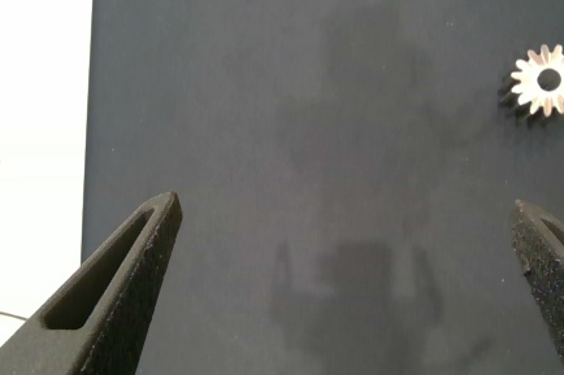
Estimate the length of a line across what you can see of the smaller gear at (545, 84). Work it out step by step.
Real size ≈ 5.0 cm
Edge pixels: (543, 115), (548, 46)
Size in the image = sqrt((548 - 543)^2 + (115 - 46)^2) = 69 px
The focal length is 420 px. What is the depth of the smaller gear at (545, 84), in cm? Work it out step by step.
Depth = focal length * real size / size in the image = 420 * 5.0 / 69 = 30.4 cm
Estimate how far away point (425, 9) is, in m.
0.337
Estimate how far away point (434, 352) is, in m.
0.331
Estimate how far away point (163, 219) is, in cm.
11.2
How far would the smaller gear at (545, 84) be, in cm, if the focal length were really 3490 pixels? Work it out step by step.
Depth = focal length * real size / size in the image = 3490 * 5.0 / 69 = 252.9 cm
